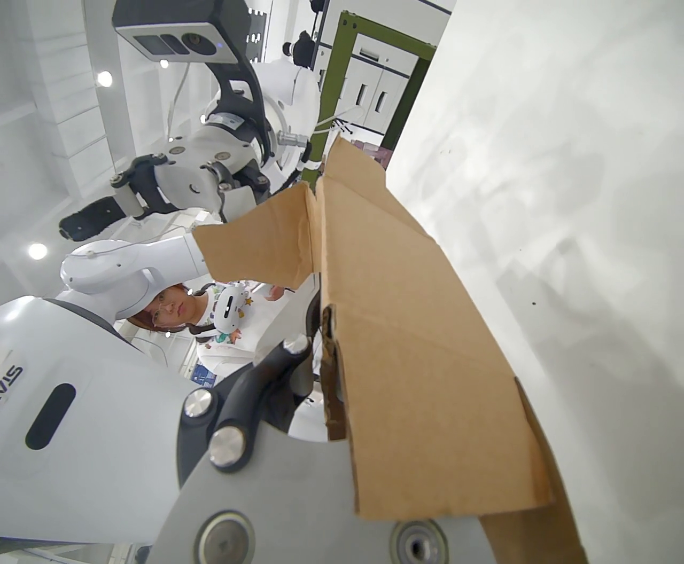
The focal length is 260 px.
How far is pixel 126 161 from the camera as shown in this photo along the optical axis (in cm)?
425.0

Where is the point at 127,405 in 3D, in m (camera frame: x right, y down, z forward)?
(-0.261, 0.174, 0.302)

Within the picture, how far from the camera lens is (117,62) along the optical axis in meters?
3.565

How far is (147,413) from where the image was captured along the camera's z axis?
31.6cm

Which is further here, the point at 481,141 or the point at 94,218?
the point at 481,141

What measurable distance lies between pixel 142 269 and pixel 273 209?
41.8 centimetres

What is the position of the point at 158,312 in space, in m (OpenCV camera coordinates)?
(-0.555, 0.138, 0.782)

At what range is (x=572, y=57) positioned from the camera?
169 millimetres

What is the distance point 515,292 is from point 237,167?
0.235m

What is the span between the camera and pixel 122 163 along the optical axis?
4.223 metres

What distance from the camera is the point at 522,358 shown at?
177mm

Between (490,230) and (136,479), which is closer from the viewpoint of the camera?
(490,230)

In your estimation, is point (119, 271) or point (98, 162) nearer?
point (119, 271)

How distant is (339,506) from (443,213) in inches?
12.57

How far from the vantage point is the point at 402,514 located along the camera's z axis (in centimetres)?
4.9

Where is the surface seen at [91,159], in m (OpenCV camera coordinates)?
(-3.864, -1.736, 3.768)

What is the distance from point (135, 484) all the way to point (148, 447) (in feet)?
0.137

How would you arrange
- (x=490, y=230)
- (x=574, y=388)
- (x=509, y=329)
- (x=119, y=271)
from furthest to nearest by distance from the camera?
1. (x=119, y=271)
2. (x=490, y=230)
3. (x=509, y=329)
4. (x=574, y=388)

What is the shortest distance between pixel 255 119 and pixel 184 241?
37.3 cm

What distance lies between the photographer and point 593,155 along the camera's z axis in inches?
5.86

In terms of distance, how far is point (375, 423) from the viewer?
60 millimetres

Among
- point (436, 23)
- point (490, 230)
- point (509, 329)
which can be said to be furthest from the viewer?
point (436, 23)

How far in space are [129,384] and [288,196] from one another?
1.147 ft
